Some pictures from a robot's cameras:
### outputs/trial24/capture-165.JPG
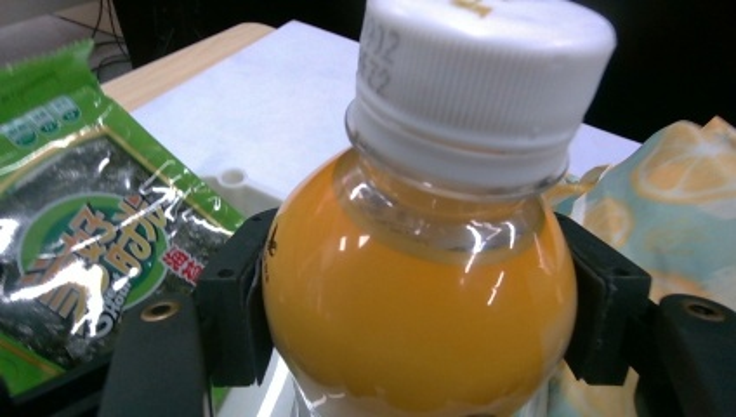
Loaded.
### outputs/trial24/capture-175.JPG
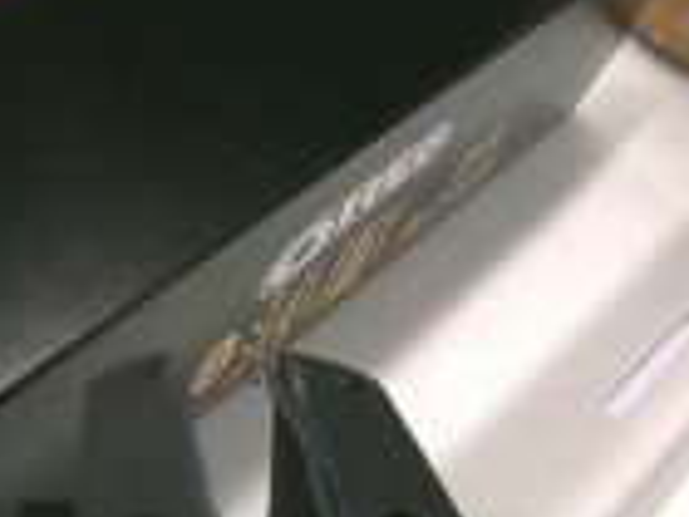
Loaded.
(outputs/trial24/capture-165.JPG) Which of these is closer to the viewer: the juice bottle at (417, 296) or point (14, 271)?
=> juice bottle at (417, 296)
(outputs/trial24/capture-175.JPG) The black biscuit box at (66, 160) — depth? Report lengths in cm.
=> 11.8
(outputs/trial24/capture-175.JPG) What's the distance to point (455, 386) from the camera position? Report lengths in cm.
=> 19.0
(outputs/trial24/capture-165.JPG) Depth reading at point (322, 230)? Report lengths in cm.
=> 6.6
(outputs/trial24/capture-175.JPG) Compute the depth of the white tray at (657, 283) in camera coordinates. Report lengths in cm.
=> 22.2
